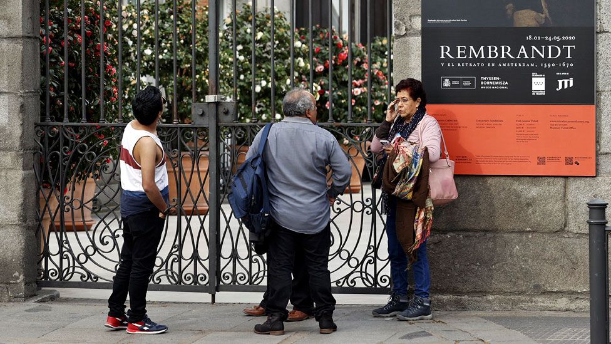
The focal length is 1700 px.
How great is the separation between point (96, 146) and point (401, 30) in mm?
2978

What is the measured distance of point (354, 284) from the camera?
1337cm

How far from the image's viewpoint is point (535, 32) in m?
12.5

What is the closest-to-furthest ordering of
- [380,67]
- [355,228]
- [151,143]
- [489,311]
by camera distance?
[151,143]
[489,311]
[355,228]
[380,67]

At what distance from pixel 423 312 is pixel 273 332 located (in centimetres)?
133

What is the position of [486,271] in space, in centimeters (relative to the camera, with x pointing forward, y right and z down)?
(1278, 136, 74)

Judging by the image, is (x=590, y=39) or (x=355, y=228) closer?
(x=590, y=39)

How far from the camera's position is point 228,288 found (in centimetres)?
1348

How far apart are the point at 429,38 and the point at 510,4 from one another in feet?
2.12

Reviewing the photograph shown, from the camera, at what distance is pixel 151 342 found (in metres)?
11.0

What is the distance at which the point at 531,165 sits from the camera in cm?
1256

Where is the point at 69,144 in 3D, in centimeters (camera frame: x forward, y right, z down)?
(1388, -192, -22)

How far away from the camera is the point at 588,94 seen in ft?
40.7

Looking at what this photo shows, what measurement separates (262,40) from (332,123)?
13767 millimetres

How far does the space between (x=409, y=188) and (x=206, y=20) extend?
14931 millimetres

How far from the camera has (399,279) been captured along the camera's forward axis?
12.3 m

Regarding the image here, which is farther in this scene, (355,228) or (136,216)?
(355,228)

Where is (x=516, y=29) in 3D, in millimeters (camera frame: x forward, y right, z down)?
(12566, 1561, -1050)

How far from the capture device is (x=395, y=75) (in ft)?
42.1

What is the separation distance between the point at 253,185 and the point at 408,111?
154cm

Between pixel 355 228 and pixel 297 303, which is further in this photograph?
pixel 355 228

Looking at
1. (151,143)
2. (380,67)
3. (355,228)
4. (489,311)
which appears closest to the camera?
(151,143)

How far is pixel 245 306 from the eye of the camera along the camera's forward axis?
13.5m
